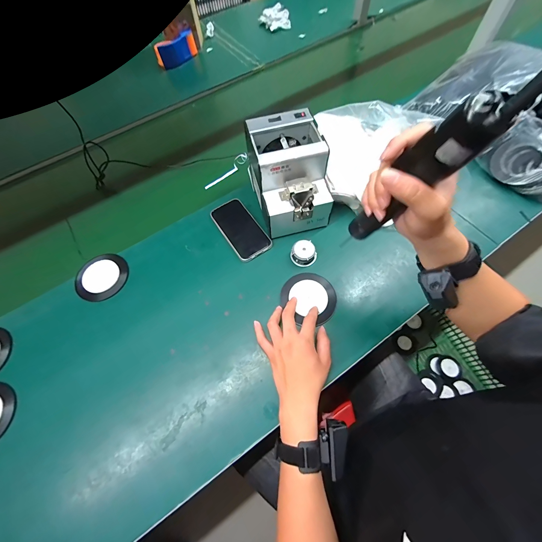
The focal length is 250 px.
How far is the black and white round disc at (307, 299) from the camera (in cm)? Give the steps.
Opposite edges: (280, 299), (336, 299)
True size ~ 10.3 cm
Size in pixels = 336 - 280 = 56 px
Distance = focal length * true size / size in pixels = 250 * 10.3 / 56 = 46.0 cm
